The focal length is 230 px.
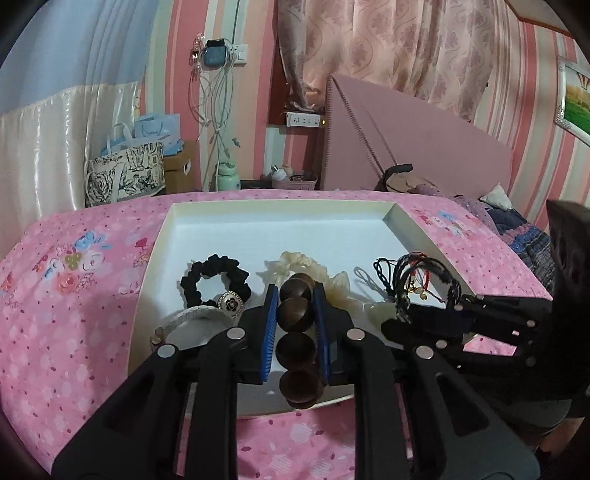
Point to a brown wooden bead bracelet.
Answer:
(295, 314)

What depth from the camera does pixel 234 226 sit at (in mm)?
286

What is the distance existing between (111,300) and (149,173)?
17.62 inches

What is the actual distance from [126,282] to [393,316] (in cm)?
27.2

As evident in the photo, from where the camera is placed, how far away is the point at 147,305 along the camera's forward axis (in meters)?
0.157

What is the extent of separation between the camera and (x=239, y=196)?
345 mm

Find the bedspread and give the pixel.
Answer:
(74, 314)

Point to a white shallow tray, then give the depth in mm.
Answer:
[229,229], 280 mm

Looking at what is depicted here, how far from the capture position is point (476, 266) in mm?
270

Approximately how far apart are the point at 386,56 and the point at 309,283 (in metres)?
1.118

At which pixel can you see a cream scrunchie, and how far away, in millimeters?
(305,262), 223 millimeters

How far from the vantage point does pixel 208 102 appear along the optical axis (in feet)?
2.469

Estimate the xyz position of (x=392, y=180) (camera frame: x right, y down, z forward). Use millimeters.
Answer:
(446, -253, 949)

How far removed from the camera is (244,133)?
2.852 feet

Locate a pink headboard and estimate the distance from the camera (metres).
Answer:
(405,147), 0.958 metres

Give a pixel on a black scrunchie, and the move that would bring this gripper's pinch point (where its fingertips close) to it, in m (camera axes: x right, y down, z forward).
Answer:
(216,277), offset (-0.078, 0.006, 0.087)

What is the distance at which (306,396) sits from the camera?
0.302ft

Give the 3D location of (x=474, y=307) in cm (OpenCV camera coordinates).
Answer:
(13.6, 5.3, 12.6)

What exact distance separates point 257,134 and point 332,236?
0.762 m

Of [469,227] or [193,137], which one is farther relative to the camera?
[193,137]

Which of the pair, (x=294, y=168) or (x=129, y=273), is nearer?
(x=129, y=273)

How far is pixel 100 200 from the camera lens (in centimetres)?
42.4
